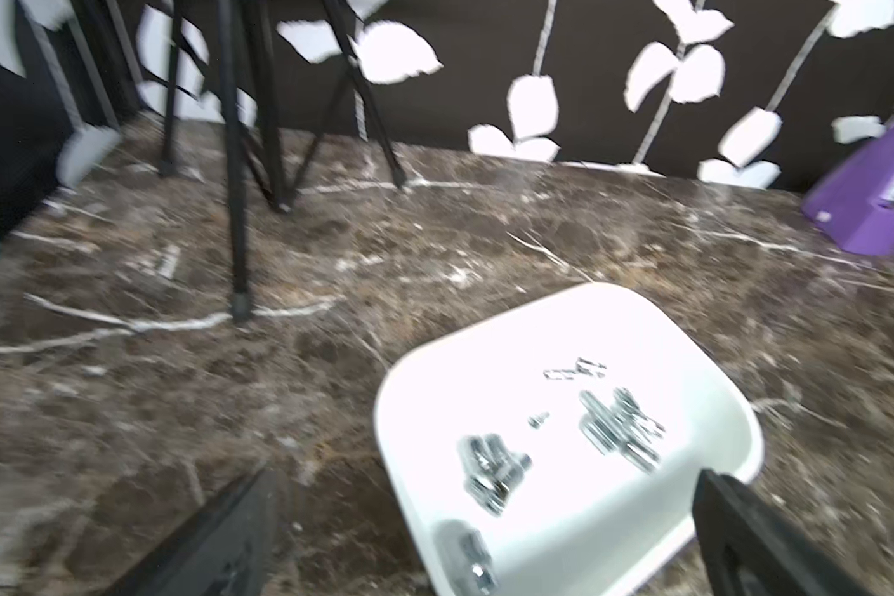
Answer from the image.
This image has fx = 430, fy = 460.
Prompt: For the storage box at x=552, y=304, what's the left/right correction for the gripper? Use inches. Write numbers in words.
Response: right: two inches

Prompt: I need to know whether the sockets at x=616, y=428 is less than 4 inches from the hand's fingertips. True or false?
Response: false

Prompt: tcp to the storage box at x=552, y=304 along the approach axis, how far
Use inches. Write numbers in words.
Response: nine inches

